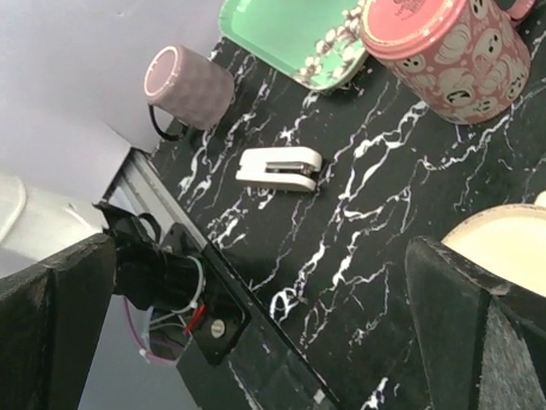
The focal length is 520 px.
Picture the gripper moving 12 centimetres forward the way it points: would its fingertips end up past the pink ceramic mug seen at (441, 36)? no
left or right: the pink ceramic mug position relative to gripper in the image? right
